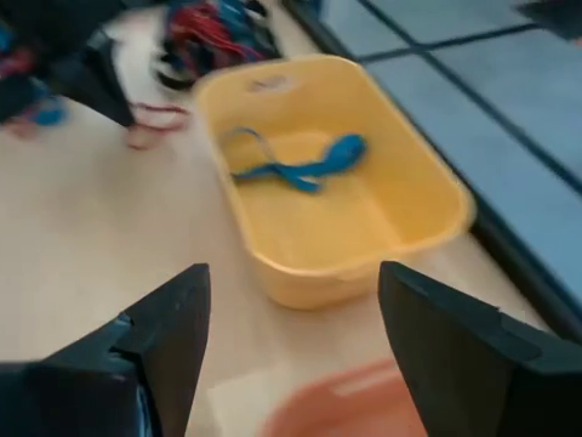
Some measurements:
Along the viewing direction, how far away is the surface at (247, 327)? I need it in millimetres. Roughly is fine.

280 mm.

What is the depth value of the surface at (166, 95)? I need it in millimetres. Roughly is fine.

432 mm.

is the camera less than 100 mm away from the surface at (467, 348)

Yes.

What is the depth value of the surface at (420, 204)? I need it in millimetres. Roughly is fine.

304 mm.

